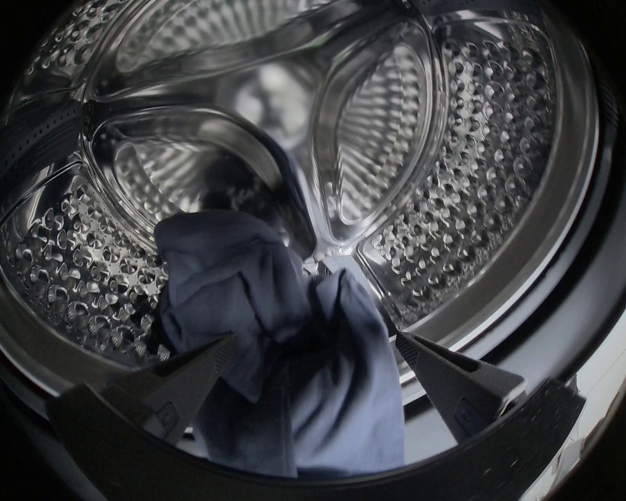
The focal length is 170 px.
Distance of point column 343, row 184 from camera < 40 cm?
yes
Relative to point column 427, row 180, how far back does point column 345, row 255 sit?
9.0 cm
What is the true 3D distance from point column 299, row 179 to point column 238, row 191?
8.1 cm
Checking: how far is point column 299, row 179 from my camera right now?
21.0 cm
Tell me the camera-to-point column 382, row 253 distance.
28.3 cm
